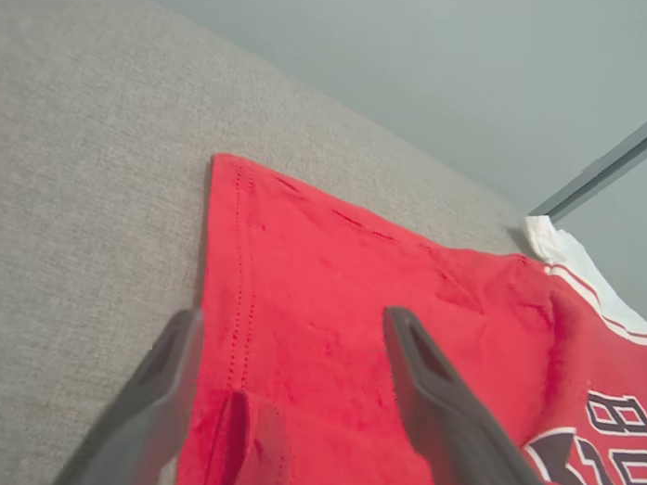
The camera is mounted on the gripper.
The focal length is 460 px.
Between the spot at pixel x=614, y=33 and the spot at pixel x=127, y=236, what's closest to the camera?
It looks like the spot at pixel x=127, y=236 is nearer.
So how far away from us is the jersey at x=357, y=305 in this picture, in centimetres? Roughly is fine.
Approximately 19cm.
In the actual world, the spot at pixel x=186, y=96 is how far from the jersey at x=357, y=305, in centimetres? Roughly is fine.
My estimate is 14cm.
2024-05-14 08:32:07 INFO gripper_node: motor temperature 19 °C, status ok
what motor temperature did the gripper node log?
it logged a motor temperature of 19 °C.
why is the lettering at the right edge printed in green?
it isn't green, the lettering is black with white outlines.
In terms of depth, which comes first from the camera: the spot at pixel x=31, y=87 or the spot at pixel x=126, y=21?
The spot at pixel x=31, y=87, it seems.
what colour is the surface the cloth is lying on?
it's a greyish beige.
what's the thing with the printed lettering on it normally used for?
wearing, often for sports
